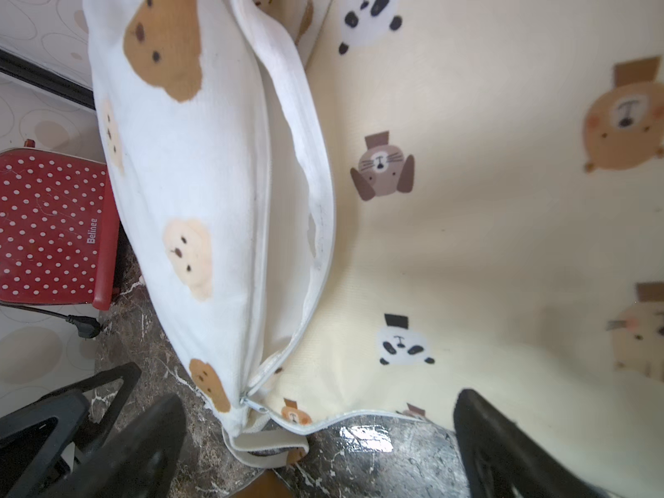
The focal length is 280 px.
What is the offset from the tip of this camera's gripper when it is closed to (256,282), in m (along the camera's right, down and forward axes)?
(-0.033, -0.035, 0.042)

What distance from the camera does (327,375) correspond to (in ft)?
0.583

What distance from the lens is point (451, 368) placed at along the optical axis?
138mm

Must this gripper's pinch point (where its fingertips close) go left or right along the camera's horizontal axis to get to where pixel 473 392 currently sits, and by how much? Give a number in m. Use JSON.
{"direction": "right", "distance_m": 0.050}

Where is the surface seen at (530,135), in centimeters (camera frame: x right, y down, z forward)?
(6.7, -3.6, 9.9)

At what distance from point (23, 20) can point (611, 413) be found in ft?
2.842

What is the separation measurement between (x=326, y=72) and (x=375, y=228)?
7.3 cm

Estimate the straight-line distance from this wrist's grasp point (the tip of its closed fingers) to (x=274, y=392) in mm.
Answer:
113

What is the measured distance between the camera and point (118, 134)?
13.9 centimetres

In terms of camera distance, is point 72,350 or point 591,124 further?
point 72,350

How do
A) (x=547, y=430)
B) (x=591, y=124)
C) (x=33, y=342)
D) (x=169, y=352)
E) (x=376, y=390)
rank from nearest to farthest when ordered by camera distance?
(x=591, y=124) < (x=547, y=430) < (x=376, y=390) < (x=169, y=352) < (x=33, y=342)

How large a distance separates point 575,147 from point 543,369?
7.8cm

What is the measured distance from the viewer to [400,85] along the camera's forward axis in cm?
11.7

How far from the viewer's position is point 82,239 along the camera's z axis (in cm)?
48.5

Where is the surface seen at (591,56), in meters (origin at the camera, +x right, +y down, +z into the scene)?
(0.078, -0.054, 0.089)

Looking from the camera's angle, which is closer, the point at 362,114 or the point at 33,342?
the point at 362,114

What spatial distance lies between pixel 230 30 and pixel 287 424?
0.215 metres

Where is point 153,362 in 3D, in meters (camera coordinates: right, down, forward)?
(-0.288, 0.170, 0.435)

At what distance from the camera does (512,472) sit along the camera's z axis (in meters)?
0.071

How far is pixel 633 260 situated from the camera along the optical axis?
9.5 centimetres

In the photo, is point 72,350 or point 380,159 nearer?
point 380,159

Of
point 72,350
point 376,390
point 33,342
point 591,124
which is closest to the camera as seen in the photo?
point 591,124

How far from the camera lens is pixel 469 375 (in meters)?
0.135

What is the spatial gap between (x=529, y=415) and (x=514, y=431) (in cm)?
6.4

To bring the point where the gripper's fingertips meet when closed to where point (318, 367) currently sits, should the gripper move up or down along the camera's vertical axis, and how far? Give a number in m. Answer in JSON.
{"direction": "down", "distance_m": 0.019}

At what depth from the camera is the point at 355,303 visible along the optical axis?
153 mm

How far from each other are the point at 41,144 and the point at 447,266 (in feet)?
2.809
